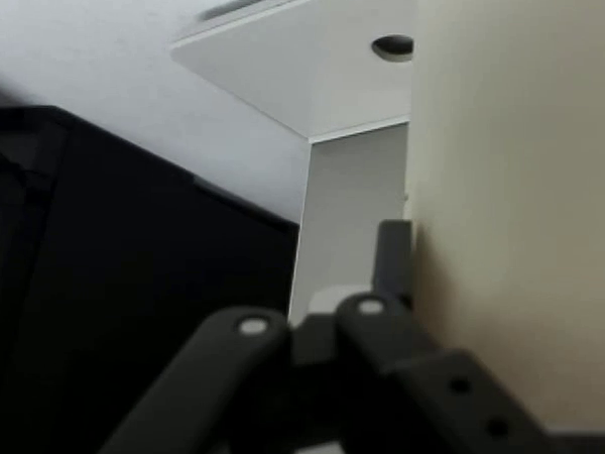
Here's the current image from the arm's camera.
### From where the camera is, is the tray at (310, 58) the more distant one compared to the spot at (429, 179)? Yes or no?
yes

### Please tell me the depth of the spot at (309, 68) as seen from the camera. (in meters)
I'd estimate 0.313 meters.

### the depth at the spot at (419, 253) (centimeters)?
15.7 centimeters from the camera.

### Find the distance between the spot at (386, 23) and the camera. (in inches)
About 10.8 inches from the camera.

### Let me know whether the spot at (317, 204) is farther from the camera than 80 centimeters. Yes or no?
no

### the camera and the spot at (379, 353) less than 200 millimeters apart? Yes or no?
yes

